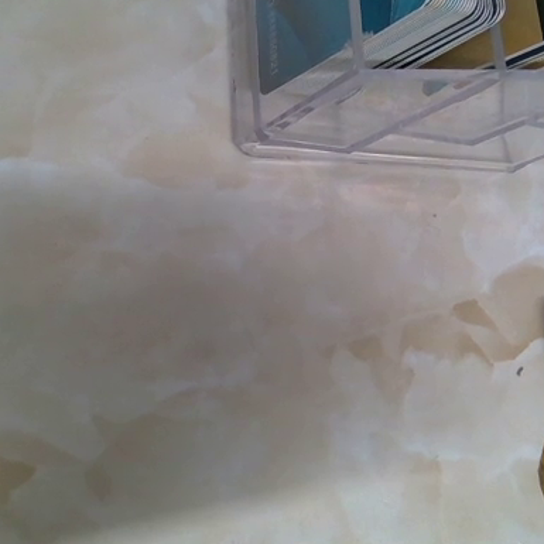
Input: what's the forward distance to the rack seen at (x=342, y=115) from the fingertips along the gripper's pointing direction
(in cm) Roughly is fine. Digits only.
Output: 10
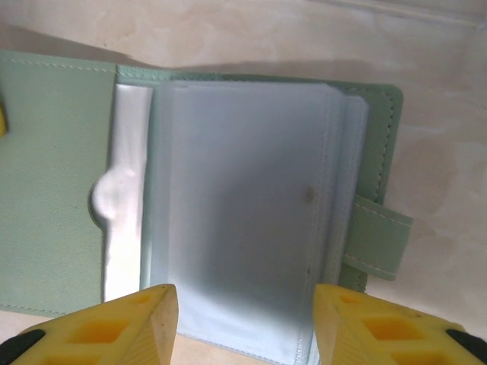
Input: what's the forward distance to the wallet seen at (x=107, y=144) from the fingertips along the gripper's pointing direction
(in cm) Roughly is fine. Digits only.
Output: 5
